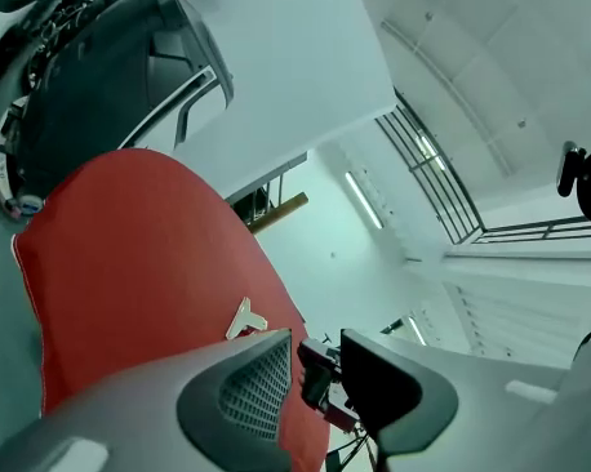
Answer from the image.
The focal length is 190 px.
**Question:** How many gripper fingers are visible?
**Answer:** Two

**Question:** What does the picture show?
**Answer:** A tilted wide-angle view past a gripper's two jaws shows a red surface with a small whitish T-shaped object on it, inside a white-walled room with a high ceiling and railings.

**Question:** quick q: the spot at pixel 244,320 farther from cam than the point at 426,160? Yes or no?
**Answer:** no

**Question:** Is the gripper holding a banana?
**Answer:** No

